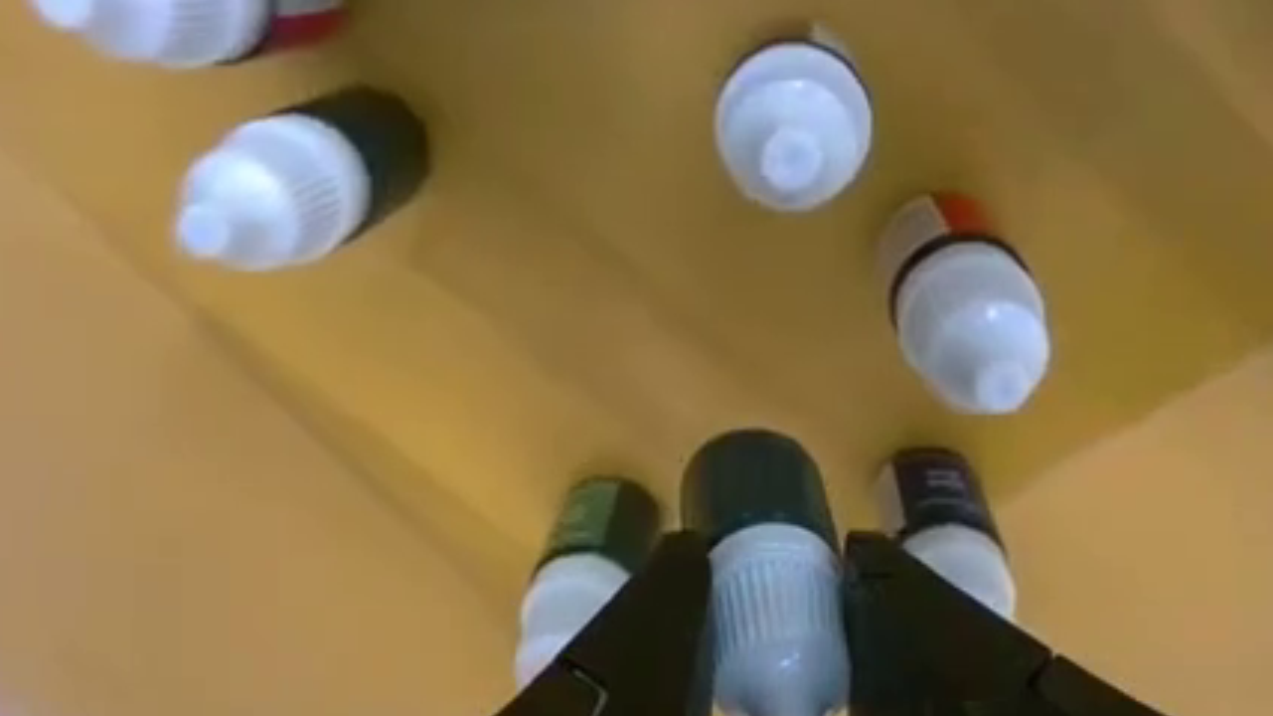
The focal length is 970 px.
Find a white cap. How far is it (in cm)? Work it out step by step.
Location: (797, 102)
Opposite edges: (794, 43), (794, 210)
Span in the image = 210 - 43 = 167 px
True span ~ 1.9 cm
Depth = focal length * true span / span in the image = 970 * 1.9 / 167 = 11.0 cm
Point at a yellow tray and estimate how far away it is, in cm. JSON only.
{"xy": [582, 317], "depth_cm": 15.9}
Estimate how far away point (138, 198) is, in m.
0.157
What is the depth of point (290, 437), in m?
0.174
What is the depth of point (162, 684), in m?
0.205
